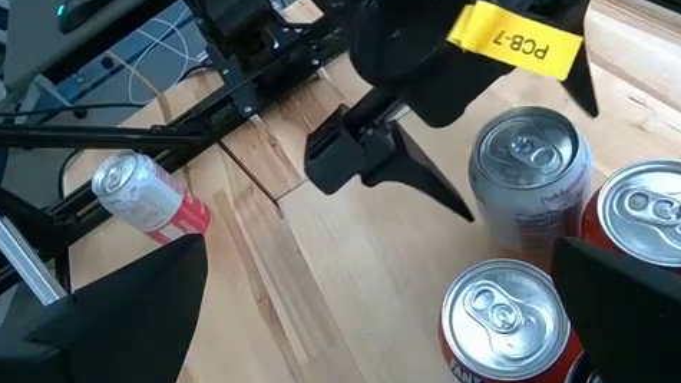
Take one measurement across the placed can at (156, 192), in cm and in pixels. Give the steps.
True size ~ 6.1 cm
Edges: (132, 224), (170, 175)
Apparent size = sqrt((170 - 132)**2 + (224 - 175)**2) = 62 px
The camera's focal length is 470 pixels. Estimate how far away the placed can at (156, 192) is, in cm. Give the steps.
Depth = focal length * true size / apparent size = 470 * 6.1 / 62 = 46.2 cm
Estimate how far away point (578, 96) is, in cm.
24.6
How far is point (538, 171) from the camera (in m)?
0.242
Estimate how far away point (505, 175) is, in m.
0.248
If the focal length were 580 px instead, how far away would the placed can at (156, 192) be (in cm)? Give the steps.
Depth = focal length * true size / apparent size = 580 * 6.1 / 62 = 57.1 cm
